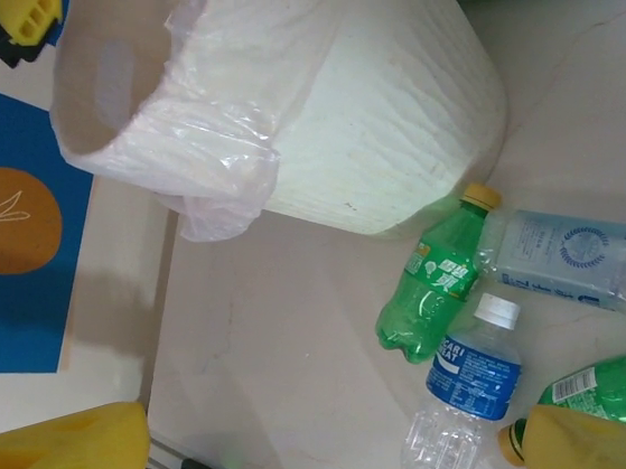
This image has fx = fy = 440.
Input: With y growing downward, would a filter keeping objects whose y is smaller than the y of the green bottle seen at (433, 273) keep the blue-label bottle seen at (467, 386)?
a. yes b. no
Output: b. no
Input: Taking the top-left corner as the origin, which would have the maximum y pixel coordinate, the green bottle seen at (433, 273) or the blue-label bottle seen at (467, 386)?
a. the green bottle b. the blue-label bottle
Output: b. the blue-label bottle
